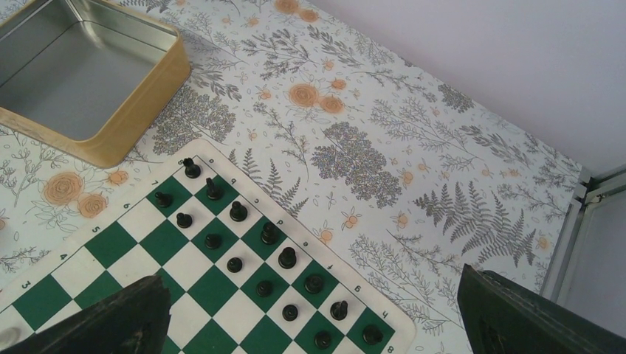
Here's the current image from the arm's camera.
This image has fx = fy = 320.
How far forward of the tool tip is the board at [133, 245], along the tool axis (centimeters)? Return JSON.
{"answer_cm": 19.2}

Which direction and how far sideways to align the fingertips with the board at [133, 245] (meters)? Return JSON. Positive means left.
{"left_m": 0.196}

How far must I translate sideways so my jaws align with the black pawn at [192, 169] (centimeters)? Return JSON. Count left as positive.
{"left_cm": 14.9}

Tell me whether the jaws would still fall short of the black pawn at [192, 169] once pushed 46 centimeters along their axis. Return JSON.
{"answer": false}

